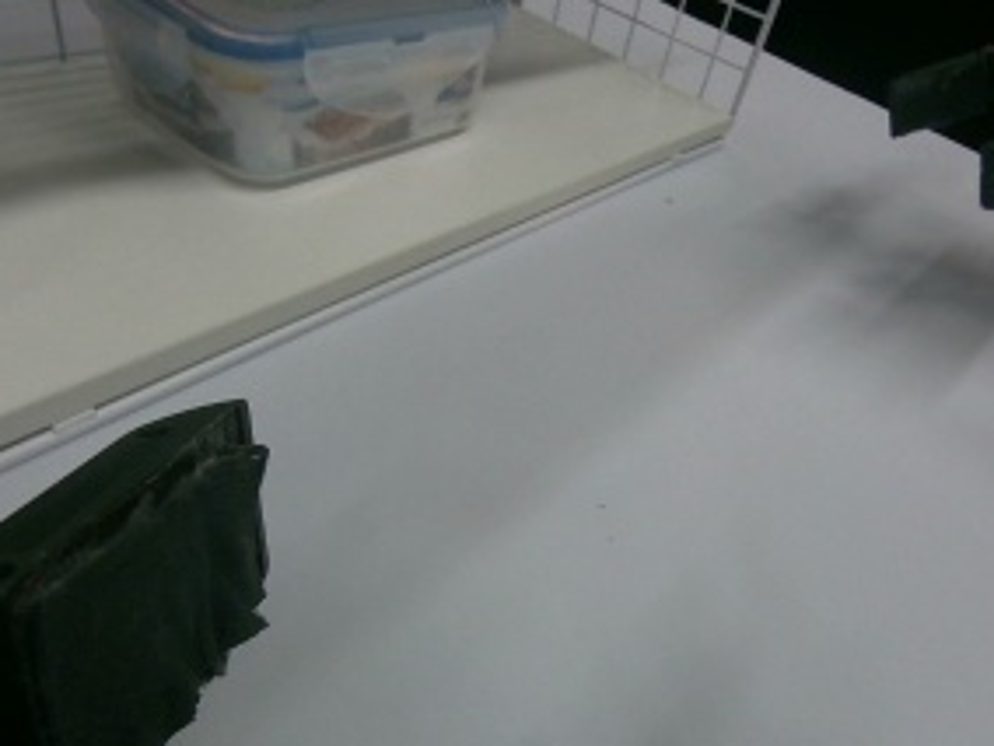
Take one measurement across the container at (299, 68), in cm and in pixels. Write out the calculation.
Physical span ≈ 12.4 cm
Opposite edges: (120, 85), (481, 85)
Apparent span = 481 - 120 = 361 px
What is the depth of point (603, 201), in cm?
32.9
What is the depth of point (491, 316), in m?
0.252
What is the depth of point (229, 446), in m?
0.082
